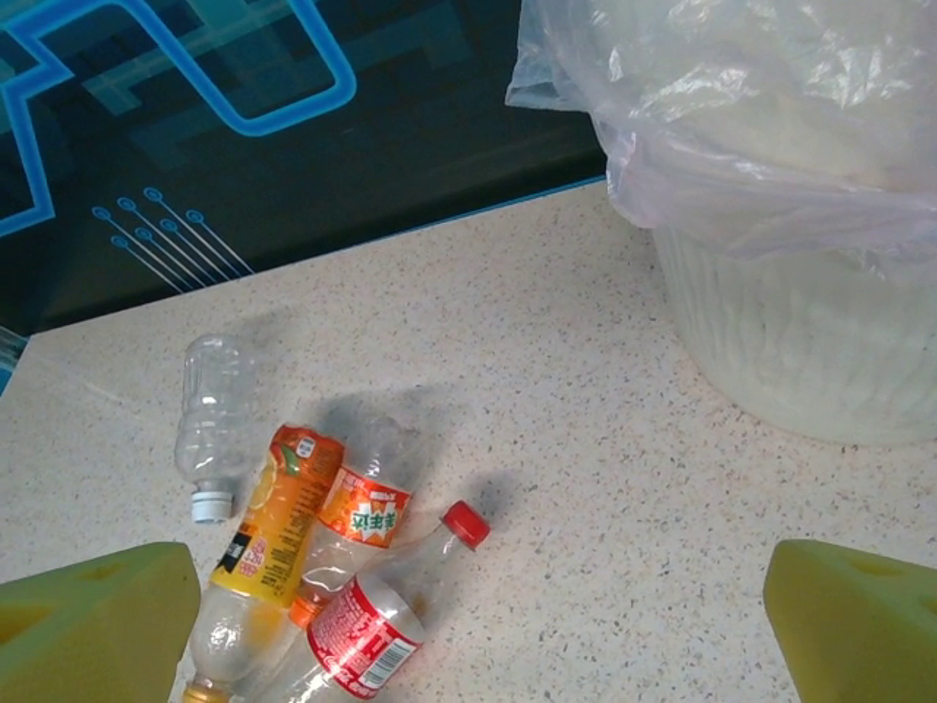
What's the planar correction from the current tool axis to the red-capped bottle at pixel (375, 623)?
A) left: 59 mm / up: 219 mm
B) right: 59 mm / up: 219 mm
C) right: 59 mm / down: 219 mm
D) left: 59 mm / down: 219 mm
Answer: D
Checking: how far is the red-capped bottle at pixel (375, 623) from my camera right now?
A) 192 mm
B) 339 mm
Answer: B
